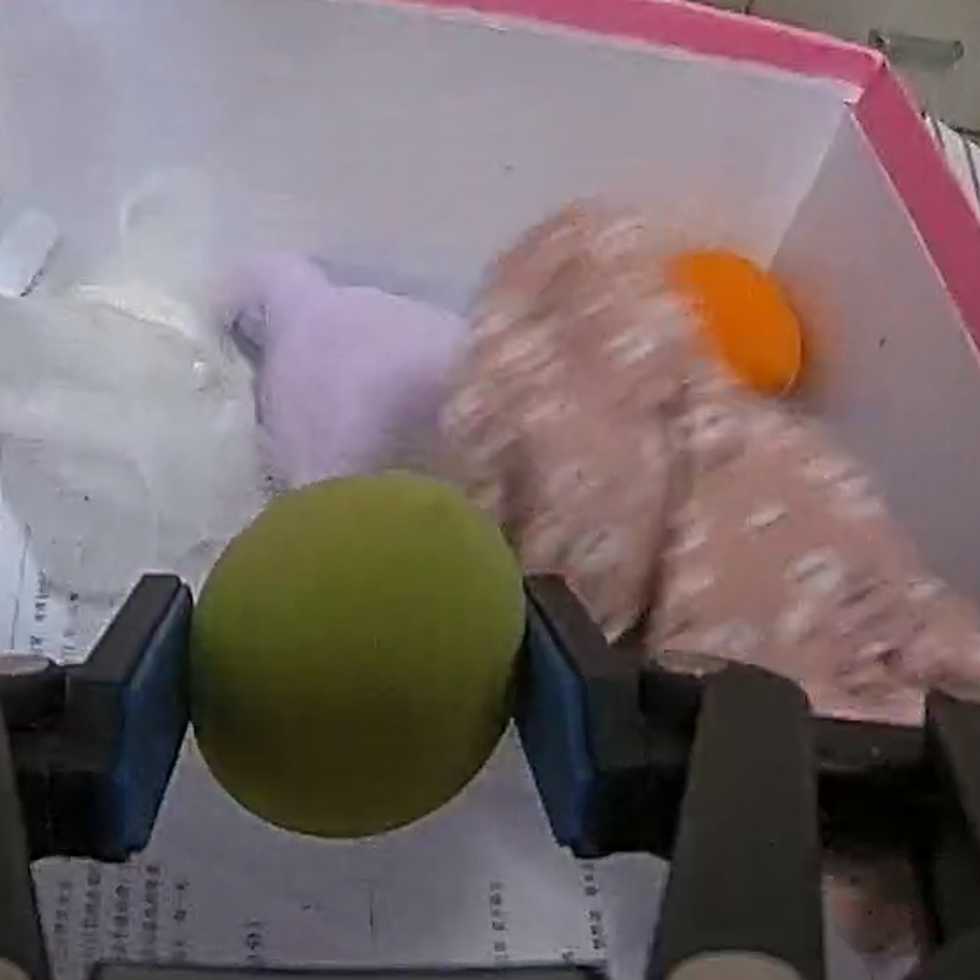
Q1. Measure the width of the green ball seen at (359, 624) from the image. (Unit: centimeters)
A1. 3 cm wide.

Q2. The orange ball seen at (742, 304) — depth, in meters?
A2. About 0.30 m from the camera.

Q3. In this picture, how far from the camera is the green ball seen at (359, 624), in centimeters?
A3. The green ball seen at (359, 624) sits about 13 cm away.

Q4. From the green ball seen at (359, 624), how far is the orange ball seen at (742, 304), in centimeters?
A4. Close to 20 cm.

